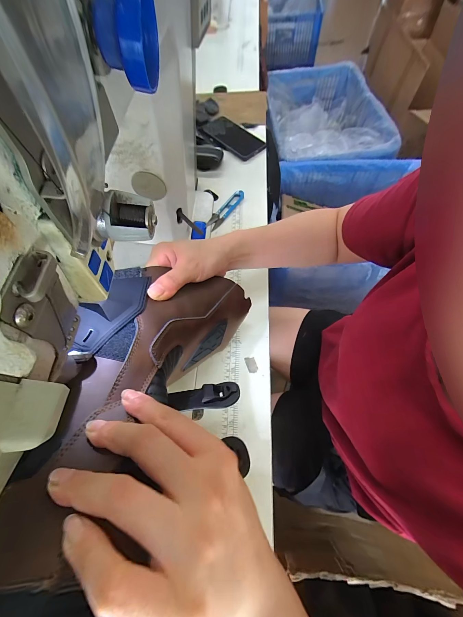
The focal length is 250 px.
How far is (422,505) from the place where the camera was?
0.189 meters

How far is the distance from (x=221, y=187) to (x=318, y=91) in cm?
143.7

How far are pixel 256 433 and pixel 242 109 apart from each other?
2.919 ft

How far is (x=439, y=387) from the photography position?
19.7 centimetres

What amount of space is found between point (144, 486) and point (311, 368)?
59.1 centimetres

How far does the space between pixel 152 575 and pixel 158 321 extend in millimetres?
174

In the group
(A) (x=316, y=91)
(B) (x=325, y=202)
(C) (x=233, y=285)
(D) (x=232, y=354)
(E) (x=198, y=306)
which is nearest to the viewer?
(E) (x=198, y=306)

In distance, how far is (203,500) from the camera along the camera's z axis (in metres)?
0.126

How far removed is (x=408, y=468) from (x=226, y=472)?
0.164 metres

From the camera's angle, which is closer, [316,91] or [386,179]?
[386,179]

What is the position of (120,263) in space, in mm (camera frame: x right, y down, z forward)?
(-199, -81, 439)

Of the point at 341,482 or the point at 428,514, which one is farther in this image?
the point at 341,482

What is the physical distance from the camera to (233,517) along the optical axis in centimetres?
13.3

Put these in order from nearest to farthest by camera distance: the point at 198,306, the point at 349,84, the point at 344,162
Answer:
the point at 198,306 → the point at 344,162 → the point at 349,84

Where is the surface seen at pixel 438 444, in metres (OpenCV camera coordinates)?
(0.158, 0.104, 0.188)

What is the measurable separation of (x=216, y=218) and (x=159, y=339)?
0.365 metres

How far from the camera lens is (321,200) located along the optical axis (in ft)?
3.376

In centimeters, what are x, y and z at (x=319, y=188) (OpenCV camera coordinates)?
(35.0, -47.8, 97.9)

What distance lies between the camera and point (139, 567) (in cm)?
10.3

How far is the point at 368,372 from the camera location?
0.263m

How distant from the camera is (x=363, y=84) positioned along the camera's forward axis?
118.5 cm

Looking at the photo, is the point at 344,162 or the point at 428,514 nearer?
the point at 428,514

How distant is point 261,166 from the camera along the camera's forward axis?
602mm
